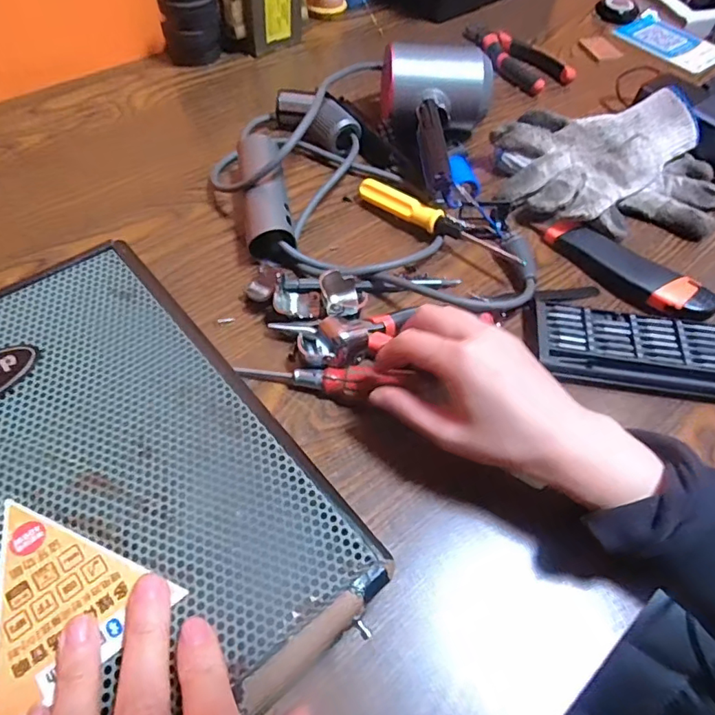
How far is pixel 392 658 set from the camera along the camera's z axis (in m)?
0.273

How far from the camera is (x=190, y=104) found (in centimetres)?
55.1

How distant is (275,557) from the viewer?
201mm

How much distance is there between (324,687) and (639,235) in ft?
1.416

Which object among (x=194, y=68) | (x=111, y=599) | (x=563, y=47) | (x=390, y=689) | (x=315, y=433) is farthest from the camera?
(x=563, y=47)

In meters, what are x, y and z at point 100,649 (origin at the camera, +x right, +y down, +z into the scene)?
(-0.089, 0.101, 0.180)

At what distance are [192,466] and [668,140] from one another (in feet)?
1.693

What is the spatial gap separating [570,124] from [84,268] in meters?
0.466

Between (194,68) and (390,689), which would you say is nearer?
(390,689)

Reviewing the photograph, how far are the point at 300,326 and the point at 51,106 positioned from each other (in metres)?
0.391

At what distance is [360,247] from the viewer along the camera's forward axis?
44.4 centimetres

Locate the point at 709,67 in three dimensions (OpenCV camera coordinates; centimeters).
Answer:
(45.0, -37.2, 66.5)

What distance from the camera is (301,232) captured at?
0.447m

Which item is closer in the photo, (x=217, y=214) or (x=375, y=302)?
(x=375, y=302)

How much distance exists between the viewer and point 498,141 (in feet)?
1.610

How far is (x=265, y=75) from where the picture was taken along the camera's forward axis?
609mm

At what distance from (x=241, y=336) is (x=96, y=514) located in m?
0.192

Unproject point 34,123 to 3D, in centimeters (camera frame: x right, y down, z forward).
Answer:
(-32.0, -23.2, 51.5)

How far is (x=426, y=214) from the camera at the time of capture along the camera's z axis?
439 mm

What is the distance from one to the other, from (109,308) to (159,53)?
47.3 centimetres

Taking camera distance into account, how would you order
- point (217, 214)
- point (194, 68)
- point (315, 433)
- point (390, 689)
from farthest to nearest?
point (194, 68) → point (217, 214) → point (315, 433) → point (390, 689)

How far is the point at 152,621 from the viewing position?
0.177 meters

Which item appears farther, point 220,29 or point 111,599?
point 220,29
